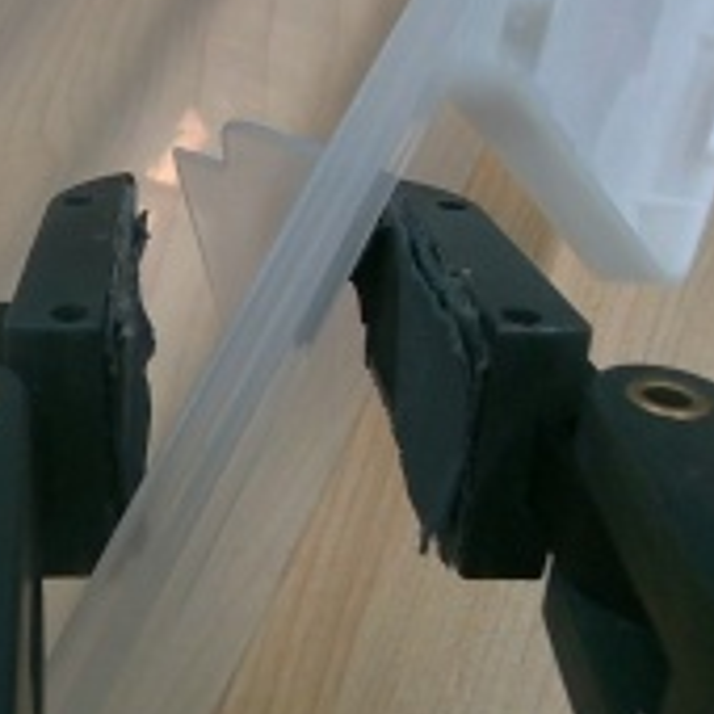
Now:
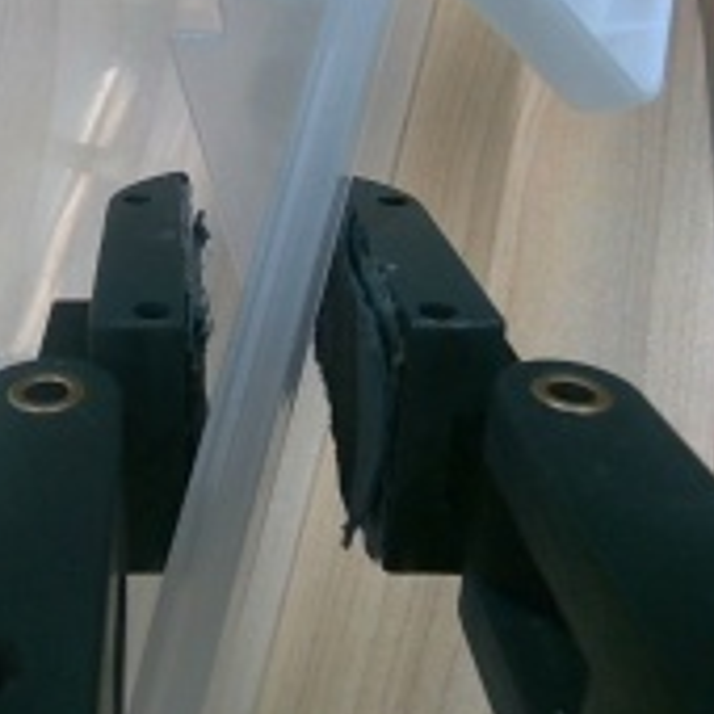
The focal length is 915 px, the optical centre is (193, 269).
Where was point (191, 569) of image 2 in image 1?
moved
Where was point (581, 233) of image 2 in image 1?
out of view
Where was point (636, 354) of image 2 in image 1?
out of view
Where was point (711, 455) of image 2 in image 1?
out of view
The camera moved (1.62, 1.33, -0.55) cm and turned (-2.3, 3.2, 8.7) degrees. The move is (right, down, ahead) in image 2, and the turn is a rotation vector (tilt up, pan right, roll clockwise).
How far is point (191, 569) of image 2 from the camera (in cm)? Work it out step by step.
Same point in image 1: it moved, so can't triangulate
Estimated depth ≈ 8.1 cm
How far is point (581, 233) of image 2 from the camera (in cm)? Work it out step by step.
Same point in image 1: out of view, so can't triangulate
Estimated depth ≈ 18.1 cm
